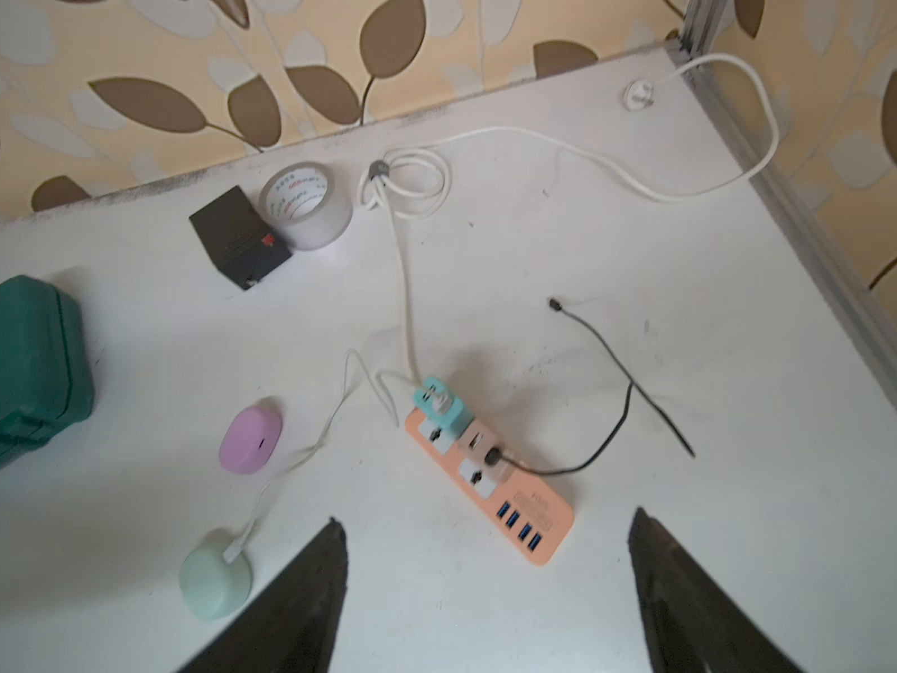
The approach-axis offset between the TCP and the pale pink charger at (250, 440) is 22.2 centimeters.
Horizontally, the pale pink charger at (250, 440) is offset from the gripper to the left.
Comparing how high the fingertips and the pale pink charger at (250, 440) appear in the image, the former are lower.
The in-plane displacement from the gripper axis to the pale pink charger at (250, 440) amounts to 23.5 centimeters left and 16.9 centimeters down.
